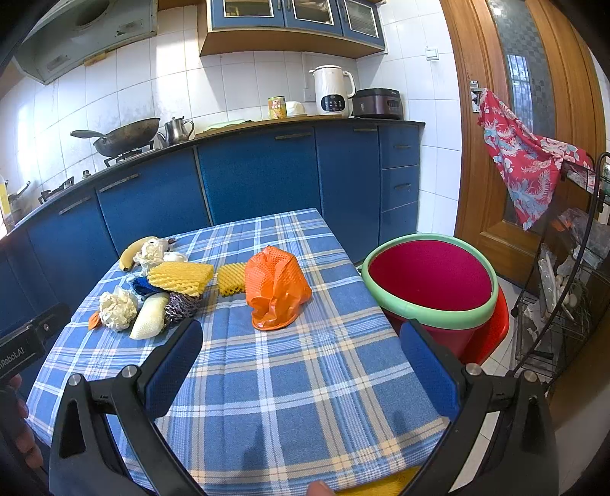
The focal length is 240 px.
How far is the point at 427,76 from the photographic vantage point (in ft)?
3.08

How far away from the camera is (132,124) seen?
0.61 m

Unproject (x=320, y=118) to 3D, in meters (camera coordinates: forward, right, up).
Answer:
(0.832, 0.068, 0.540)

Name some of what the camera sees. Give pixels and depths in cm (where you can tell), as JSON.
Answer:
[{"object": "orange mesh bag", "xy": [275, 290]}, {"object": "table", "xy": [336, 366], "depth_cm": 20.4}]

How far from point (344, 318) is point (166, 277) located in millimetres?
222

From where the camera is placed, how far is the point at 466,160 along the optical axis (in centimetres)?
97.2

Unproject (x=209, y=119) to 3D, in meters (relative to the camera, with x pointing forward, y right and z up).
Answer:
(1.054, -0.509, 0.719)

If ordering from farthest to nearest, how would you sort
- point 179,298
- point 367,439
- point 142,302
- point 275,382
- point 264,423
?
point 142,302
point 179,298
point 275,382
point 264,423
point 367,439

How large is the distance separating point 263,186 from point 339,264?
1.934 ft

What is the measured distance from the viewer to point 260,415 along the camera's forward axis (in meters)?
0.16

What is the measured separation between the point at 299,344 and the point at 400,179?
124.5 cm

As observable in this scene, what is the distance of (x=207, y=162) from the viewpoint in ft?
2.31

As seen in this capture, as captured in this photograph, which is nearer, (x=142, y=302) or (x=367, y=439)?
(x=367, y=439)

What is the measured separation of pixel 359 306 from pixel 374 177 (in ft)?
3.27

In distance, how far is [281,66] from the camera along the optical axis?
1.09m

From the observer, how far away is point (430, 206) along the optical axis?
1333 millimetres

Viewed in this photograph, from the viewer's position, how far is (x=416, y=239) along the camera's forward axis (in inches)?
17.45

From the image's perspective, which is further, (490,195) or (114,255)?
(490,195)
